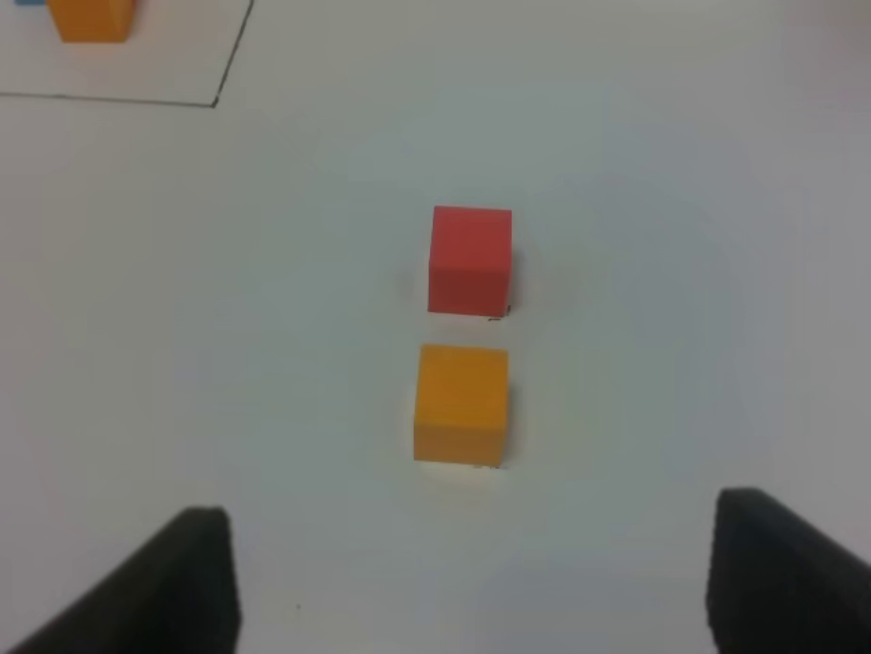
Prompt: Does the red block at (471, 259) fit in 8.7 centimetres of space side to side? True or false?
Response: true

Prompt: The orange block at (463, 405) — depth? In centimeters, please. Answer in a sentence.
Response: The camera is 36.5 centimetres from the orange block at (463, 405).

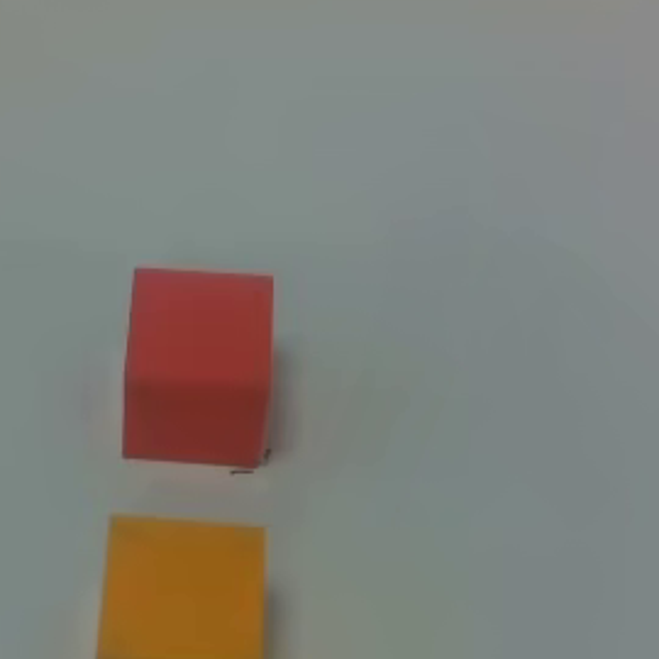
Prompt: The orange block at (184, 616) — depth? In centimeters, please. Answer in a sentence.
Response: The camera is 36.7 centimetres from the orange block at (184, 616).

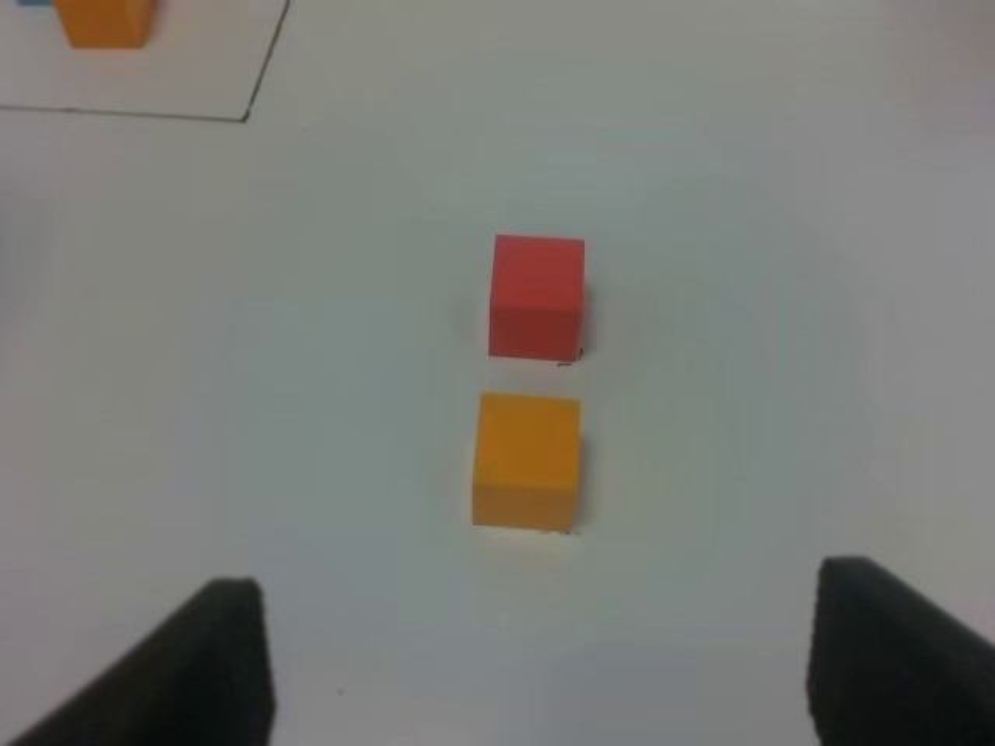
Prompt: The loose red cube — depth? In centimeters, please. Answer in a sentence.
Response: The camera is 41.1 centimetres from the loose red cube.

